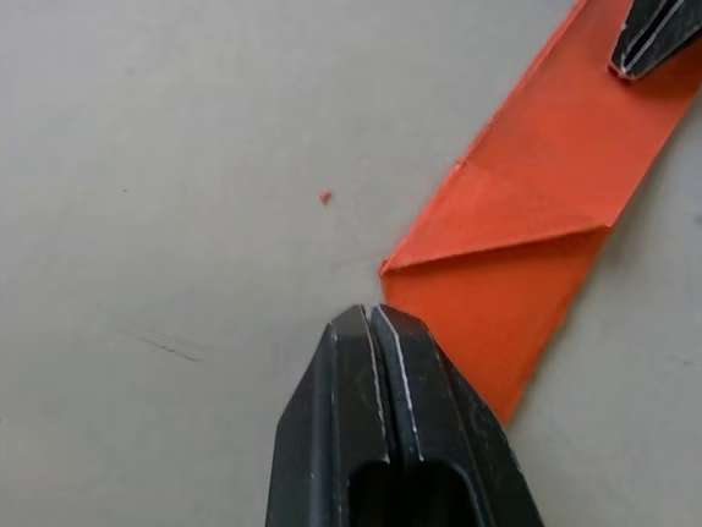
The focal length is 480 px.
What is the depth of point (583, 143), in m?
0.115
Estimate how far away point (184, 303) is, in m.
0.105
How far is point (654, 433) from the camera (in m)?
0.097
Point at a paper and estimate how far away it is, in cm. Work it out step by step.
Pixel: (493, 262)
Opposite edges: (471, 146), (610, 226)
Size in the image = sqrt((610 - 471)^2 + (226 - 146)^2) = 160 px
Real size ≈ 3.7 cm
Depth = focal length * real size / size in the image = 480 * 3.7 / 160 = 11.1 cm
